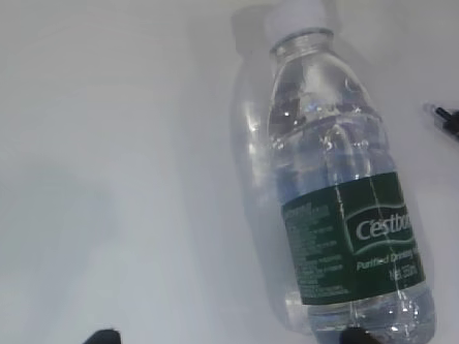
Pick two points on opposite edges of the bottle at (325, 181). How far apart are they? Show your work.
Physical size ≈ 5.6 cm
Edge pixels: (278, 195), (393, 162)
Size in the image = √((393 - 278)² + (195 - 162)²) = 120 px
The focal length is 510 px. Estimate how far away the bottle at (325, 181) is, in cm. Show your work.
Distance = focal length · physical size / size in the image = 510 · 5.6 / 120 = 23.8 cm
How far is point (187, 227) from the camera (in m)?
0.289
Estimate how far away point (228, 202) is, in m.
0.289
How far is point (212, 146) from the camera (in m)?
0.290
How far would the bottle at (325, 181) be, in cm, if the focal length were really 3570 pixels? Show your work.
Distance = focal length · physical size / size in the image = 3570 · 5.6 / 120 = 166.6 cm
